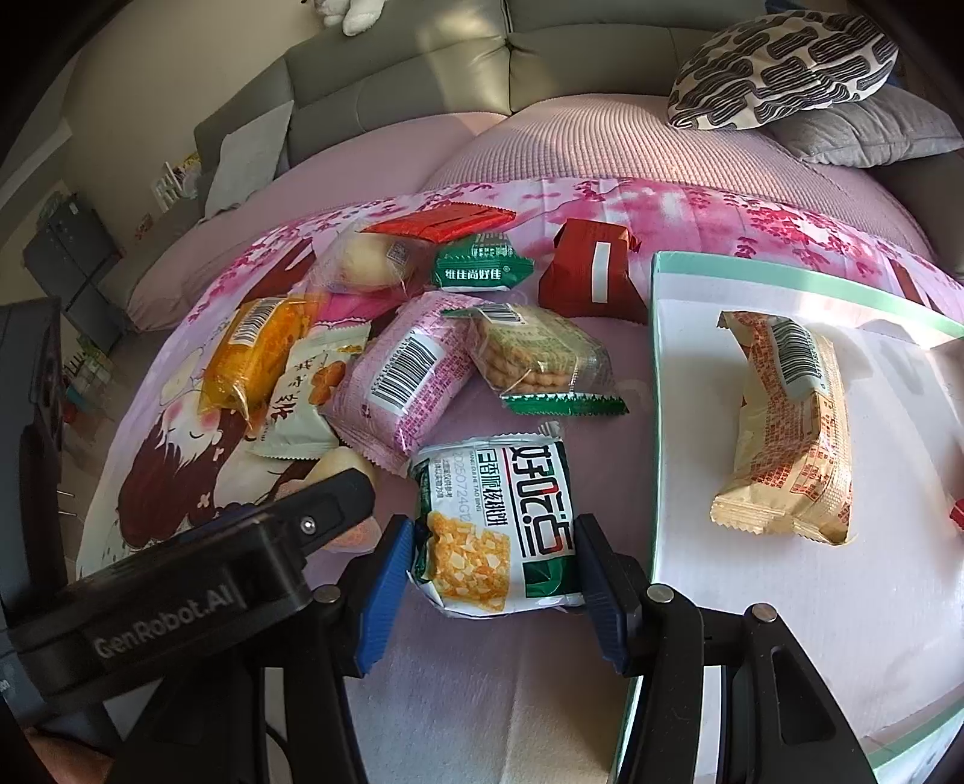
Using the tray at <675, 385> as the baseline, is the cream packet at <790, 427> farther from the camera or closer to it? closer
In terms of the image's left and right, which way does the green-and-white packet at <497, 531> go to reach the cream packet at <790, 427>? right
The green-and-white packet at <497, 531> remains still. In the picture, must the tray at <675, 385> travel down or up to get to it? down
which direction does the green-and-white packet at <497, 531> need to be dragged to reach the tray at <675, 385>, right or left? right
